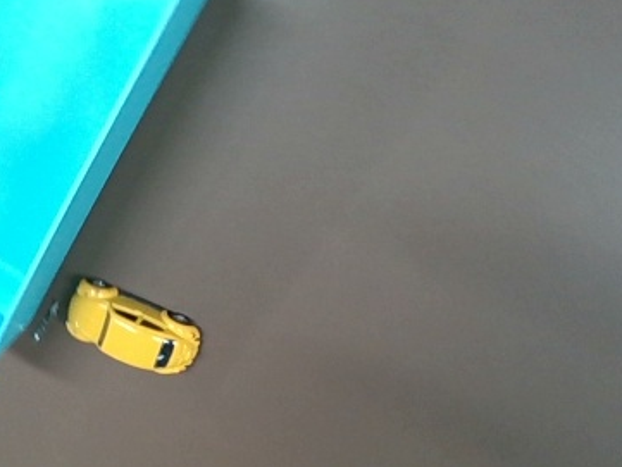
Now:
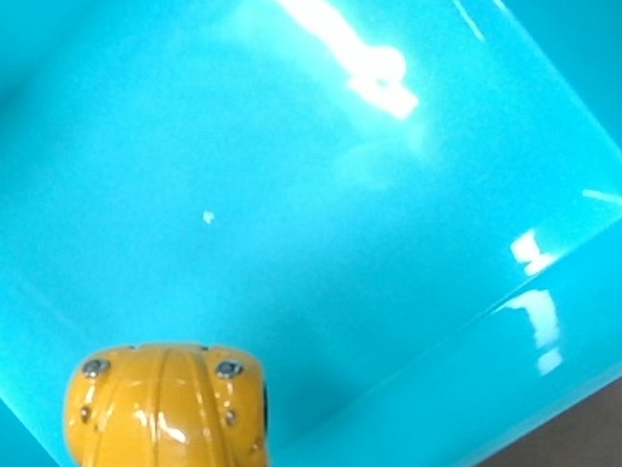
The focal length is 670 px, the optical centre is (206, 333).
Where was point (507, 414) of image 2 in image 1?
[113, 119]
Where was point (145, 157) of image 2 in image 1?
out of view
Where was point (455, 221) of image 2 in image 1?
[113, 40]
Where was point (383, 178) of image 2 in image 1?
[64, 29]
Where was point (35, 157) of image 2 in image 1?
out of view
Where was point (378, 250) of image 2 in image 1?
[80, 75]
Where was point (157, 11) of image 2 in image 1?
out of view
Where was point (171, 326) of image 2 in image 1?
out of view
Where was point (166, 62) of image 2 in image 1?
out of view
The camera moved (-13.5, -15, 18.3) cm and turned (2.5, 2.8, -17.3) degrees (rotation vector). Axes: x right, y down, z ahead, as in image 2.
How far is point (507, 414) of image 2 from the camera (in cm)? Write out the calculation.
Match in image 1: (113, 119)
Lens distortion: small
With the camera's turn undone = (113, 119) rotated by (-2.5, -2.8, 17.3) degrees = (145, 127)
Parallax in x = 145 - 507 = -362 px
Pixels from centre = 145 - 206 = -61 px
Depth = (focal length × move right - pixels from centre × move ahead) / parallax = (670 × (-13.5) - (-61) × 18.3) / (-362) = (-9045 - (-1116.3)) / (-362) = -7928.7 / (-362) = 21.9 cm
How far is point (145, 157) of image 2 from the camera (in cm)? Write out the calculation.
Match in image 1: out of view, so can't triangulate
Estimated depth ≈ 31.3 cm
